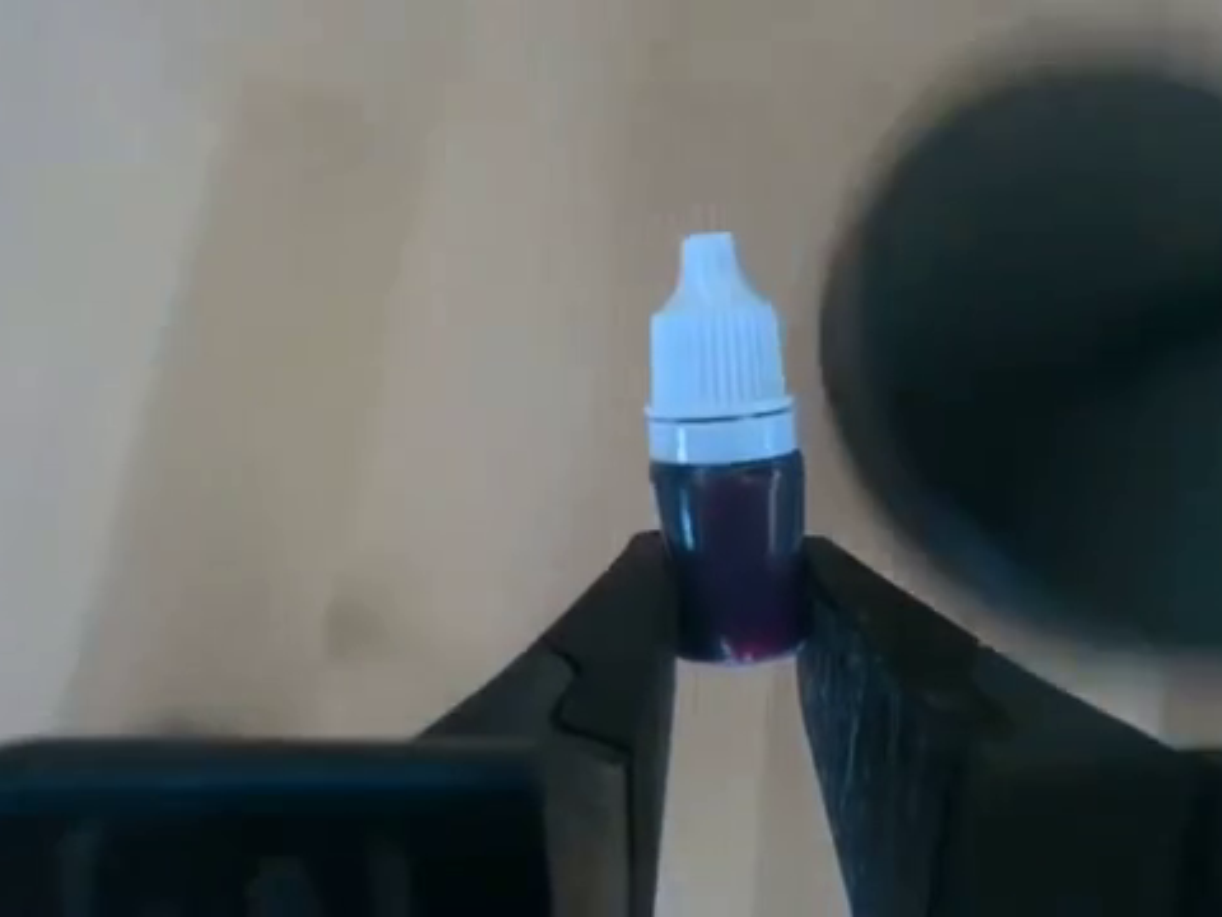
Prompt: Estimate depth: the white cap near <719, 411>.
Response: 91 mm

Prompt: How wide is the dark food coloring bottle where the fingers would close on it?
Response: 17 mm

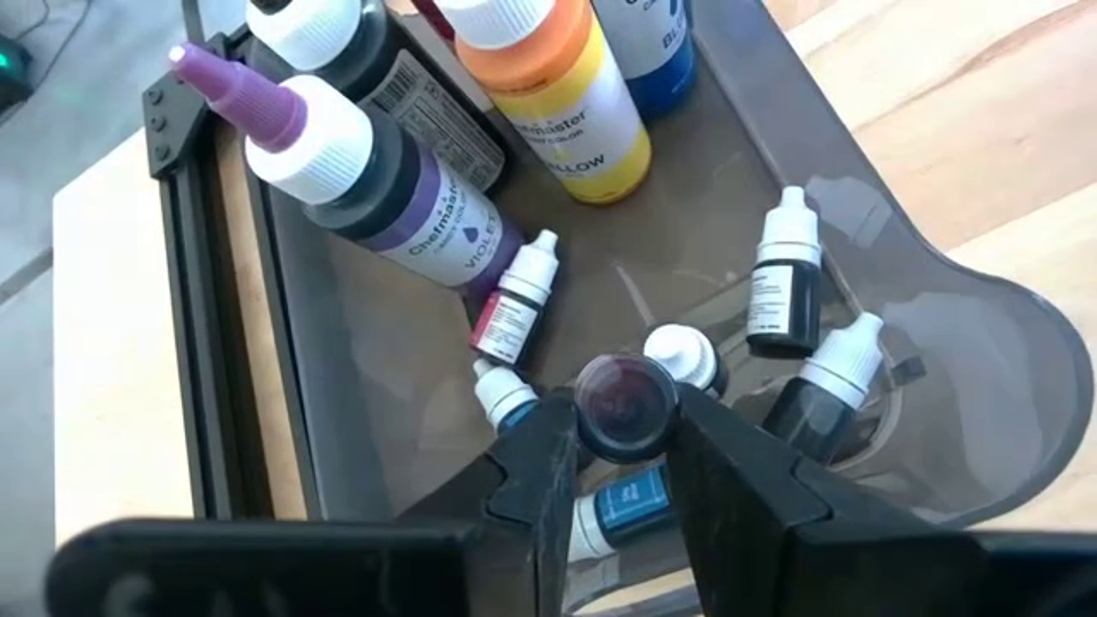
Prompt: Estimate depth: the small dark bottle near <785, 276>.
Response: 157 mm

Prompt: How wide is the small dark bottle near <785, 276> where the fingers would close on it?
Response: 18 mm

